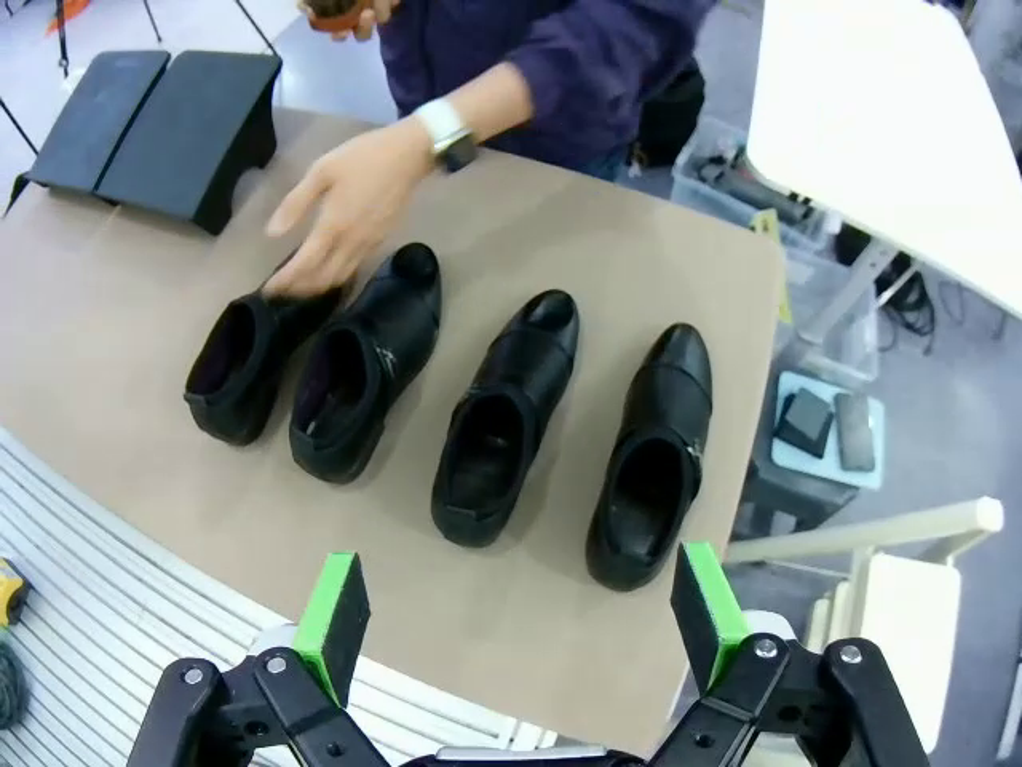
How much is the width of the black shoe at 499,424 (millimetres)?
Around 73 mm.
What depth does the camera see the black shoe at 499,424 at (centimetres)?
Around 52 cm.
